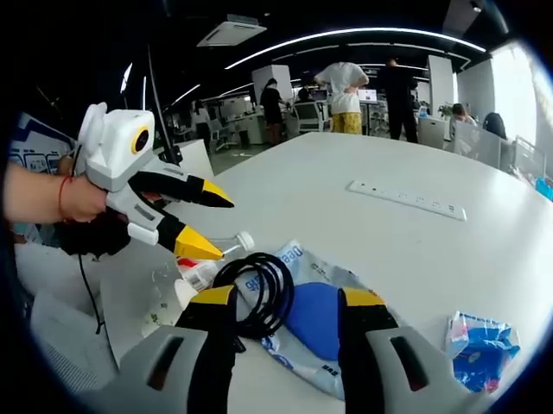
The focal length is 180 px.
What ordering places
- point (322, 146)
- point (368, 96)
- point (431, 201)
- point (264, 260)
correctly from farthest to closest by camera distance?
point (368, 96) → point (322, 146) → point (431, 201) → point (264, 260)

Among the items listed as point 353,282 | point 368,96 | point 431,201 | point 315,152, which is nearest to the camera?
point 353,282

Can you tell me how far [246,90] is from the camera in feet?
15.79

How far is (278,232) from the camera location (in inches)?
12.52

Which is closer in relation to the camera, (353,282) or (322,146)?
(353,282)

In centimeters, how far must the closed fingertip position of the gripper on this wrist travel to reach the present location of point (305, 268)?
10.5

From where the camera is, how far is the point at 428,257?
0.21 metres

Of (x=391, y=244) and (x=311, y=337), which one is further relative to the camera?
(x=391, y=244)

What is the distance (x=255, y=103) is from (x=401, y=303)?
5.67 meters

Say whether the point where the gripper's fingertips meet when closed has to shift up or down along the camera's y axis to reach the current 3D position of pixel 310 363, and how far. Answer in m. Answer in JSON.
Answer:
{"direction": "down", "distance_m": 0.098}

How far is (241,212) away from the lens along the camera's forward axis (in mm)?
391

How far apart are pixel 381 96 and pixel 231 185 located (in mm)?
3377

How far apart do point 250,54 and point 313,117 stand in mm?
3234

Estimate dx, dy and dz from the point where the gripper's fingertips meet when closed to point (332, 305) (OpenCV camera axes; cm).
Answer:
(4.2, 5.2, 5.1)

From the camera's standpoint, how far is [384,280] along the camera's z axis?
201 mm

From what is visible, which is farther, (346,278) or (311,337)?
(346,278)

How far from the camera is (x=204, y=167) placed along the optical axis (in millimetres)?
1856

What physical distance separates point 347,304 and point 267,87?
13.575 ft

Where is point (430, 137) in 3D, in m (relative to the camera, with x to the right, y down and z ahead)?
(2.144, -1.060, 1.872)

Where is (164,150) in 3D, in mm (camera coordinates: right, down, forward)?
(-421, -209, 517)

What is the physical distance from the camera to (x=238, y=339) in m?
0.16

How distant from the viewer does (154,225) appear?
12.7 centimetres

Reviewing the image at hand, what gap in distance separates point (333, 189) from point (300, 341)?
1.099 feet

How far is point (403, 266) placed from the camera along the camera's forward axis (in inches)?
8.28

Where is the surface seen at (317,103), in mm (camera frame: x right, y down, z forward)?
(520, -1676, 2478)

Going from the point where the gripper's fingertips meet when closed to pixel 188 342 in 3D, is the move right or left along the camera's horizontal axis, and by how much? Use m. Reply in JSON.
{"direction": "left", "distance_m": 0.048}

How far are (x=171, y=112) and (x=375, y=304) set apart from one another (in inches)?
253.37
